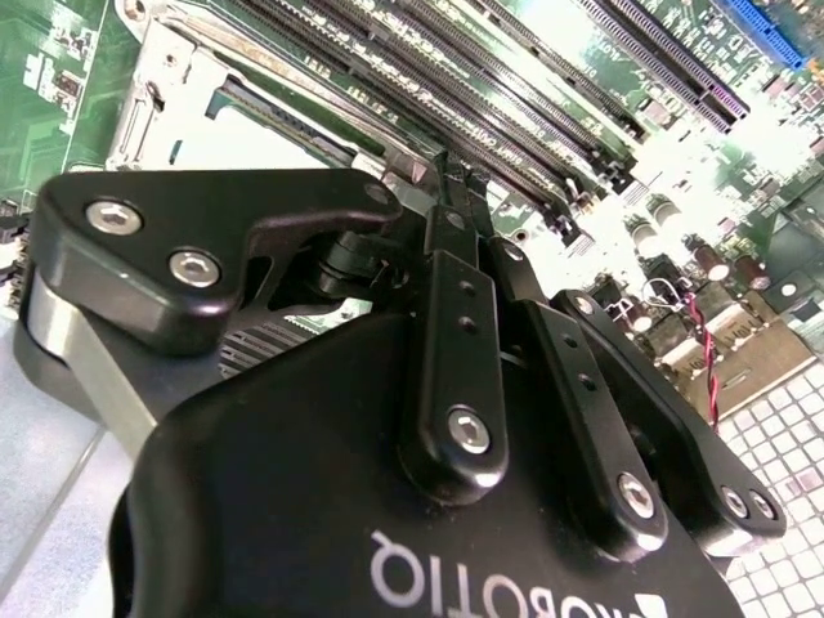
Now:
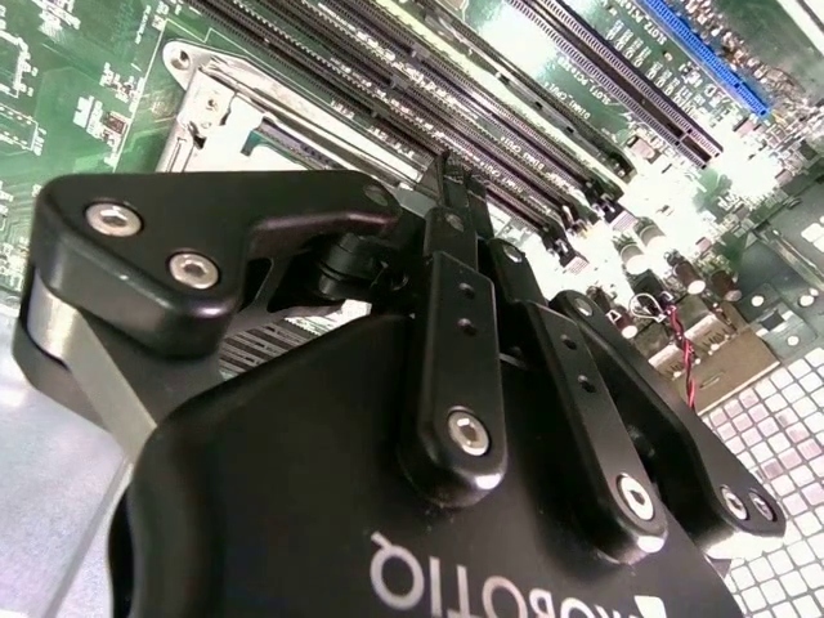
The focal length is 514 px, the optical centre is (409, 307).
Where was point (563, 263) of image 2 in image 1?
[566, 242]
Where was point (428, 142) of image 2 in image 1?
[414, 105]
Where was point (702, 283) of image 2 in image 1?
[725, 269]
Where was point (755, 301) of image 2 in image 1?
[785, 291]
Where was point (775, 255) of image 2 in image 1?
[810, 238]
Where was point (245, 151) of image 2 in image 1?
[209, 114]
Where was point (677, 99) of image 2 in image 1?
[698, 53]
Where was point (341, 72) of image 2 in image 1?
[315, 24]
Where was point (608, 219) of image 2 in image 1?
[617, 191]
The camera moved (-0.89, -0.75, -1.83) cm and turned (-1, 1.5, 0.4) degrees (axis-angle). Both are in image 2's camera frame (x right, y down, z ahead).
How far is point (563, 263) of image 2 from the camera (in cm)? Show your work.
In image 1: (566, 242)
Lens distortion: small
Without the rotation = (566, 242) rotated by (1, -1.5, -0.4) degrees = (551, 232)
Parallax in y = 232 − 263 = -31 px
Pixels from centre = 232 − 307 = -75 px
Depth = (focal length × move down − pixels from centre × move ahead) / parallax = (514 × (-0.75) − (-75) × (-1.83)) / (-31) = (-385.5 − 137.25) / (-31) = -522.75 / (-31) = 16.9 cm
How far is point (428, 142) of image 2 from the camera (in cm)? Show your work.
In image 1: (414, 105)
Lens distortion: small
Without the rotation = (414, 105) rotated by (1, -1.5, -0.4) degrees = (399, 95)
Parallax in y = 95 − 142 = -47 px
Pixels from centre = 95 − 307 = -212 px
Depth = (focal length × move down − pixels from centre × move ahead) / parallax = (514 × (-0.75) − (-212) × (-1.83)) / (-47) = (-385.5 − 387.96) / (-47) = -773.46 / (-47) = 16.5 cm
